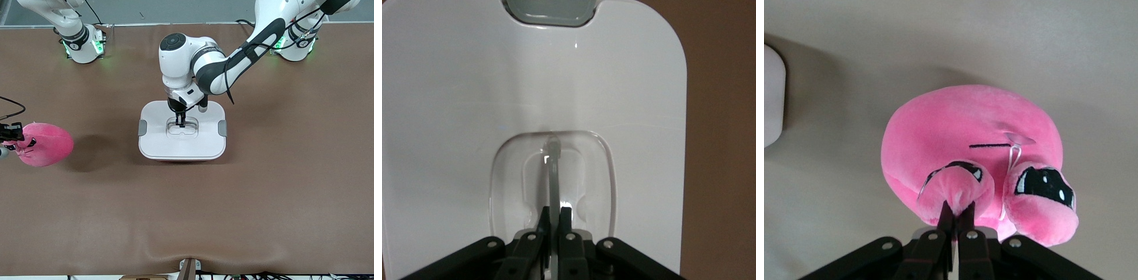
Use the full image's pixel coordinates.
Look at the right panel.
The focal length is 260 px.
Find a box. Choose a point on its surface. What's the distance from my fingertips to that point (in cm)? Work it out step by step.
Where the fingertips would meet: pixel (959, 214), depth ~ 16.4 cm
Box: pixel (770, 99), depth ~ 43.2 cm
Ahead = object depth - fingertip depth = 43.2 - 16.4 = 26.8 cm
Right of the fingertips ~ -33.5 cm
Down from the fingertips ~ -9.5 cm
Distance = sqrt(ahead**2 + right**2 + down**2) = sqrt(26.8**2 + (-33.5)**2 + (-9.5)**2) = 43.9 cm
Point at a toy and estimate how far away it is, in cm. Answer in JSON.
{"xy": [961, 132], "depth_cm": 22.9}
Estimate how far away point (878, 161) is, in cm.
51.6
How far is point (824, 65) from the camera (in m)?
0.46
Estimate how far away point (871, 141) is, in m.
0.50
